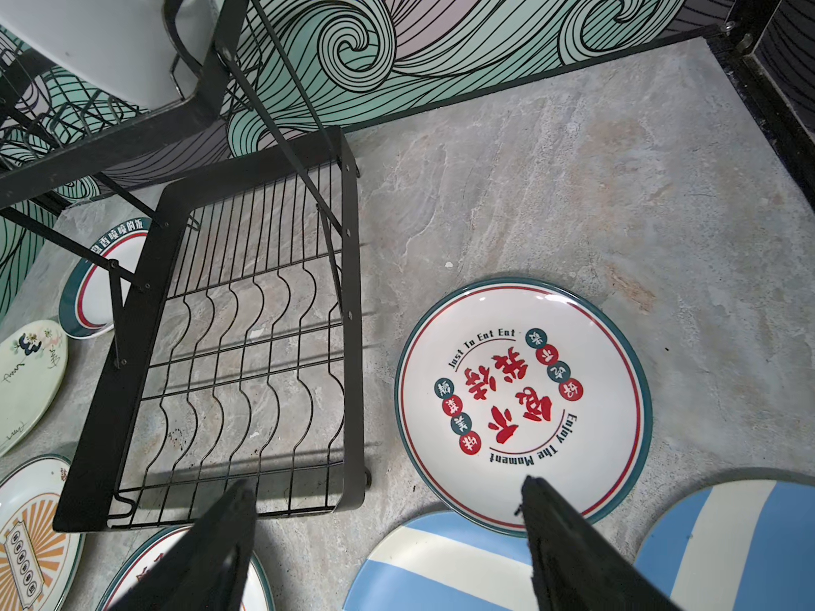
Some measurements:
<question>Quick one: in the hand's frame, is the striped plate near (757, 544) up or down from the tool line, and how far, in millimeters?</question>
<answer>146 millimeters down.</answer>
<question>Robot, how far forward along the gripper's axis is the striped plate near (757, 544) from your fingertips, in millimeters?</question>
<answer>Roughly 74 millimeters.</answer>
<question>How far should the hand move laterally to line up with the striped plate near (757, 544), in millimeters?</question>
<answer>246 millimeters to the right.</answer>
